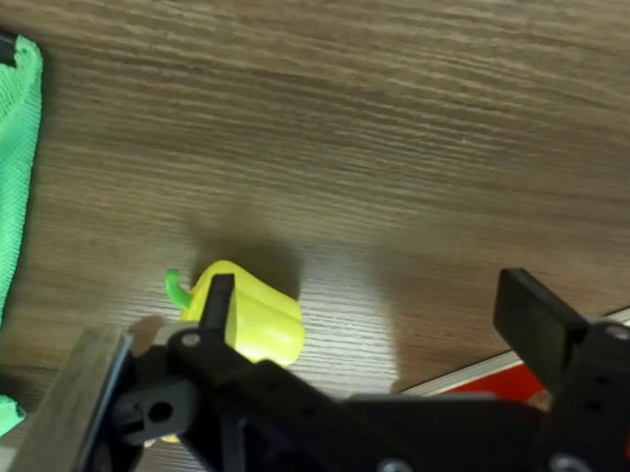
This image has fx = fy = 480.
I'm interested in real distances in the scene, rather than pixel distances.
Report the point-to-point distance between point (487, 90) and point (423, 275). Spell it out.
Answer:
ten centimetres
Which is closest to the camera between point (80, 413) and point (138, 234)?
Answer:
point (80, 413)
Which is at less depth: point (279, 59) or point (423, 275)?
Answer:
point (279, 59)
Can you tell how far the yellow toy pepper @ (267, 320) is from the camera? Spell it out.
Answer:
twenty-three centimetres
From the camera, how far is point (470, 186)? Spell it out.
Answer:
twenty-four centimetres
